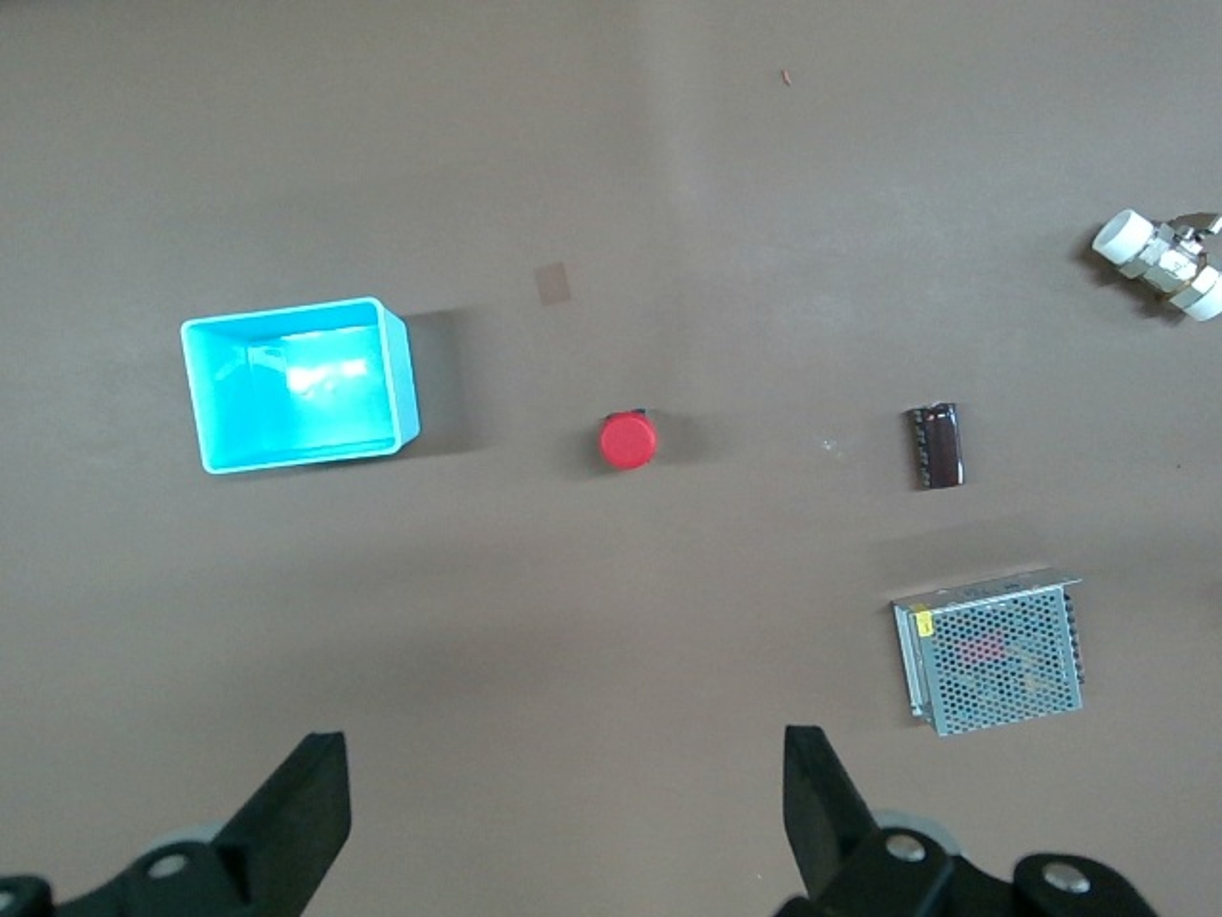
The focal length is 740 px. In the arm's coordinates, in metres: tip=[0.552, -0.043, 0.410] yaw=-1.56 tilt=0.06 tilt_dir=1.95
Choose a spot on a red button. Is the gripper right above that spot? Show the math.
Red button: at (631, 438)
Spot straight below the gripper: (632, 487)
Gap right in the picture ~ 0.001 m
Gap up in the picture ~ 0.044 m
Picture right, in the arm's axes = (cos(yaw), sin(yaw)) = (cos(-1.56), sin(-1.56)) = (0.011, -1.000)
Picture up, in the arm's axes = (-sin(yaw), cos(yaw)) = (1.000, 0.011)
Move = gap right * picture right + gap up * picture up = 0.001 * (0.011, -1.000) + 0.044 * (1.000, 0.011) = (0.044, -0.001) m
Target = tip + move = (0.552, -0.043) + (0.044, -0.001) = (0.596, -0.044) m
Length of the move = sqrt(0.044**2 + (-0.001)**2) = 0.044 m
Lined up (within 0.02 m)? 0.044 >= 0.02, so no
